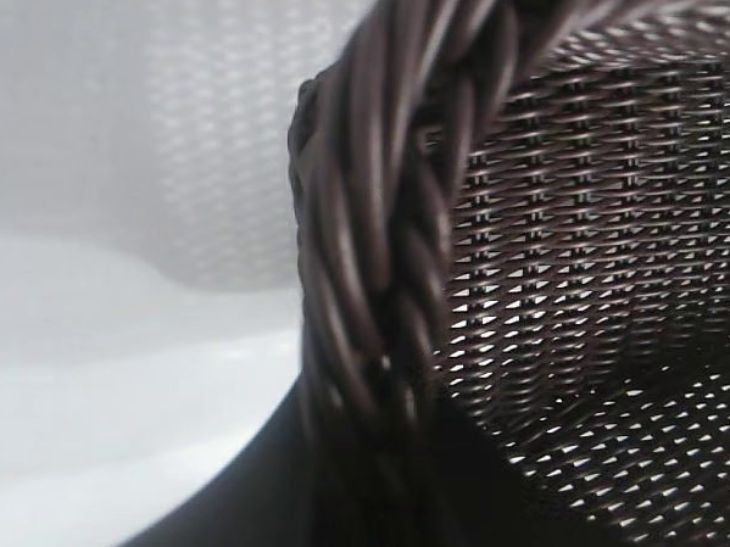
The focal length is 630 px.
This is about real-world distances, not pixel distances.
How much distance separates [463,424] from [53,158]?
0.18 metres

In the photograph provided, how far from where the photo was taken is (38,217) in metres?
0.22

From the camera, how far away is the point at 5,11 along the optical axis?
195mm

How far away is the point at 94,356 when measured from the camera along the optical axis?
23.9 centimetres

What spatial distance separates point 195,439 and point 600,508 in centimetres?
15.9

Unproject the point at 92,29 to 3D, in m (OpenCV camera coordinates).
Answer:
(-0.089, -0.080, 0.206)

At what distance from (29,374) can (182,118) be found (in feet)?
0.35

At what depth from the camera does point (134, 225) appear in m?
0.23

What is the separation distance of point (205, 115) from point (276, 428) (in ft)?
0.54

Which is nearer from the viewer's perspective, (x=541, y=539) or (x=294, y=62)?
(x=541, y=539)

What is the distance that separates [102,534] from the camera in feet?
0.86

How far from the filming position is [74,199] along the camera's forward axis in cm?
22.0

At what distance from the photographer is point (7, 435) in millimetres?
235

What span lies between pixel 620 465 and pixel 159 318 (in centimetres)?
18.0

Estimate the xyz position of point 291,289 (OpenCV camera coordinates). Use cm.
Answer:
(-3.1, 0.7, 26.4)

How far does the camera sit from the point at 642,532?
219 mm

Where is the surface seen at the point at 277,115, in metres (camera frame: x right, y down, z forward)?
(-0.034, -0.061, 0.239)

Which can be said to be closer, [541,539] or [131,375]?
[541,539]

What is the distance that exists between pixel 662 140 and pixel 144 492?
9.49 inches

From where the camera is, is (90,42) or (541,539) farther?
(90,42)

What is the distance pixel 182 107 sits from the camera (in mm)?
224
